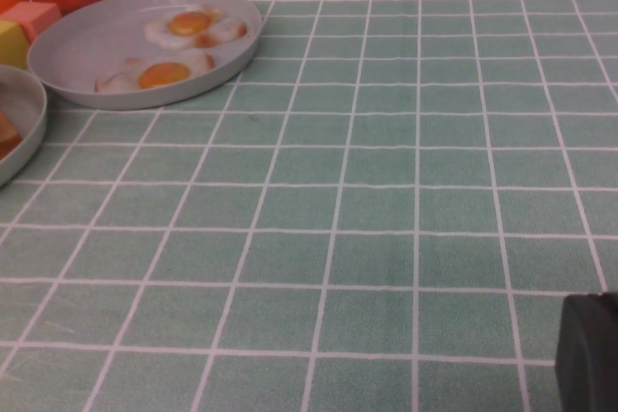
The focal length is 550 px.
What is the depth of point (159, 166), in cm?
36.9
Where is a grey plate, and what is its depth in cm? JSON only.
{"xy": [78, 51], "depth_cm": 47.5}
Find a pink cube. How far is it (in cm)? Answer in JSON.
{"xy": [35, 14], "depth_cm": 46.6}
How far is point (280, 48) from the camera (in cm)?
47.8
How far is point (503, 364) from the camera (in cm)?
25.4
